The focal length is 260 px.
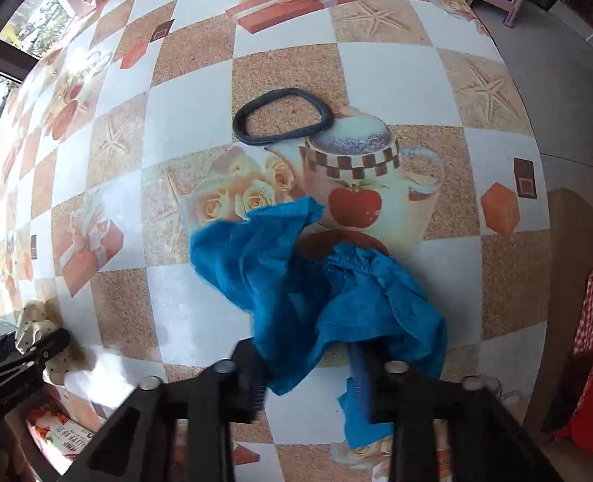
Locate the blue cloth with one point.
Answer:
(308, 276)

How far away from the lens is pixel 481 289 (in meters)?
0.112

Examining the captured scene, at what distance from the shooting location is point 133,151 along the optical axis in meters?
0.139

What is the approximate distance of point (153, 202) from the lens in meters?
0.136

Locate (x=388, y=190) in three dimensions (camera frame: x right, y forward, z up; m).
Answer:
(0.046, 0.120, 0.026)

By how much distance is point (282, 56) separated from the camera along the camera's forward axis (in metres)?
0.126

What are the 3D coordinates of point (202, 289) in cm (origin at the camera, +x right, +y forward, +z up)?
(-5.2, 13.2, -2.6)

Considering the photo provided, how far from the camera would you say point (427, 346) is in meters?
0.087

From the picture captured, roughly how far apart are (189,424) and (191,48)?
21.1 cm

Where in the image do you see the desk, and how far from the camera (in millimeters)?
(412, 73), 116 millimeters

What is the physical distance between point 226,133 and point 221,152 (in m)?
0.012

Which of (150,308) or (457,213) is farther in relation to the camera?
(150,308)

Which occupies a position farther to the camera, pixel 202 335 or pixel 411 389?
pixel 202 335

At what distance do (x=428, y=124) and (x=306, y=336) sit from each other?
4.91 inches

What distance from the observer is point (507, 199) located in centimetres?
10.9

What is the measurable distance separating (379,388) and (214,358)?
0.100 m

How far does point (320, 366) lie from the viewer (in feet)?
0.405

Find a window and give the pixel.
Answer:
[27, 19]

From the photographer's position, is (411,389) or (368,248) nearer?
(411,389)

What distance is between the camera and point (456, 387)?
6.0cm
